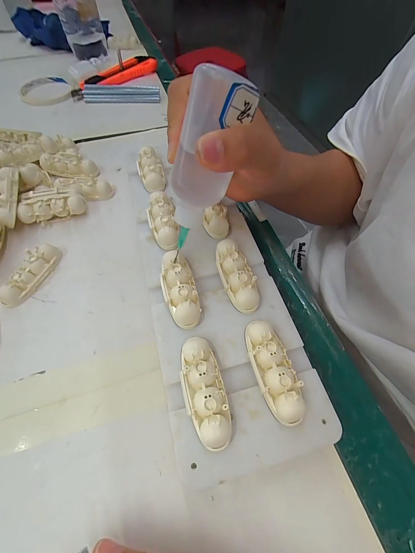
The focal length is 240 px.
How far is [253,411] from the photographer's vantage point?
151mm

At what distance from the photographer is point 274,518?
0.459 feet

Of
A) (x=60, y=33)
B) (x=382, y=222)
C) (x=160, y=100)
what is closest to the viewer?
(x=382, y=222)

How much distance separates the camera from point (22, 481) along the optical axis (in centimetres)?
14.9

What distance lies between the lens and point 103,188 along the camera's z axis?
0.879 feet

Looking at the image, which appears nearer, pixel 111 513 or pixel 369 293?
pixel 111 513

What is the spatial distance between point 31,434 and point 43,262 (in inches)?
5.31

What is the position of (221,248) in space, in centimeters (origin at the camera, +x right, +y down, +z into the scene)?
(1.2, -2.3, 20.1)

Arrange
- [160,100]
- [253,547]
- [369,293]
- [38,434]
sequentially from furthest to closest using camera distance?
[160,100], [369,293], [38,434], [253,547]

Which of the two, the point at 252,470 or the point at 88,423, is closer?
the point at 252,470

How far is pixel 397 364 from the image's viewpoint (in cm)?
18.5

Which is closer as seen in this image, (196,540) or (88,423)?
(196,540)

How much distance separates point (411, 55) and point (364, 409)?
0.870ft

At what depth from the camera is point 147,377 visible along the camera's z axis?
0.180m

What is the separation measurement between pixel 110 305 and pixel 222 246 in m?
0.108

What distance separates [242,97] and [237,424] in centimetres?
18.2

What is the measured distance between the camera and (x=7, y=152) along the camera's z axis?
268 millimetres

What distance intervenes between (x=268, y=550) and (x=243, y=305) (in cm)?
13.6

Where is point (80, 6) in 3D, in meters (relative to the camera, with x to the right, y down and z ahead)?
(-0.211, -0.447, 0.406)

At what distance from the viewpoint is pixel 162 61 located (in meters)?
0.455

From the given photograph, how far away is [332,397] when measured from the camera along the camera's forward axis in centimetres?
17.2

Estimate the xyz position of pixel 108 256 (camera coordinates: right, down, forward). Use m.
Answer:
(-0.095, -0.019, 0.236)
